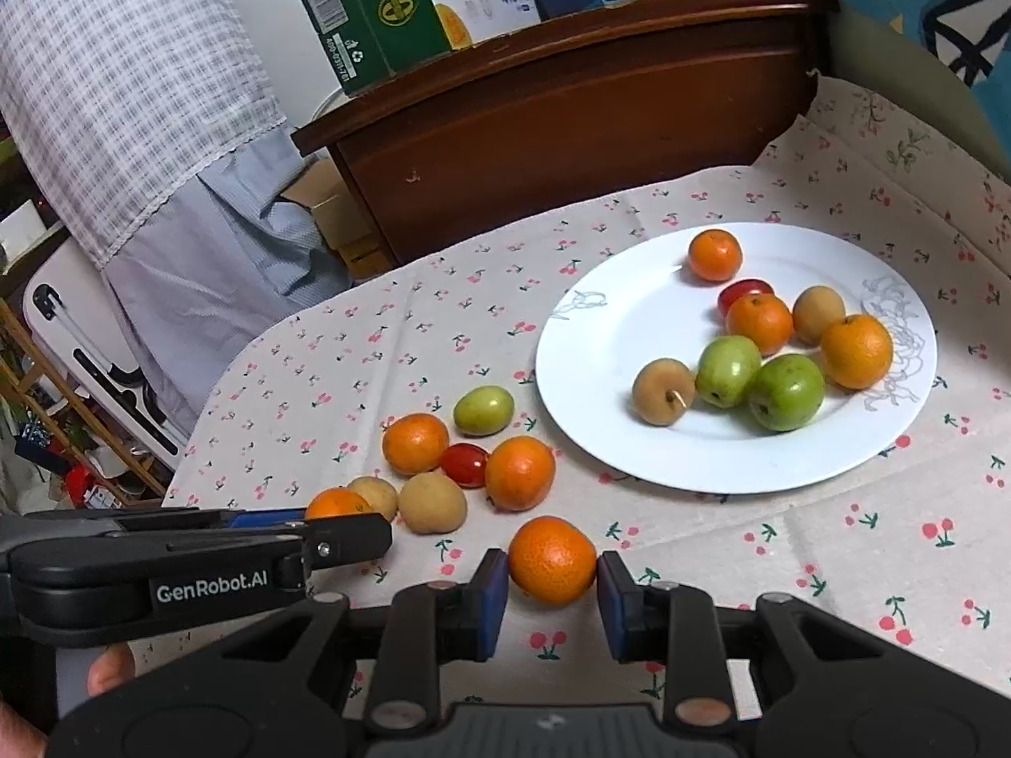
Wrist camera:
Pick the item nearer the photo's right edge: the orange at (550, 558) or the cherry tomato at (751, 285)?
the cherry tomato
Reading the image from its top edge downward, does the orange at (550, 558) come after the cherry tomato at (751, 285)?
yes
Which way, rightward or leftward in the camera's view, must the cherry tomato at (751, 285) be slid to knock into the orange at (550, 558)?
leftward
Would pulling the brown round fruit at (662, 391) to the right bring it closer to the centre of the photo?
no
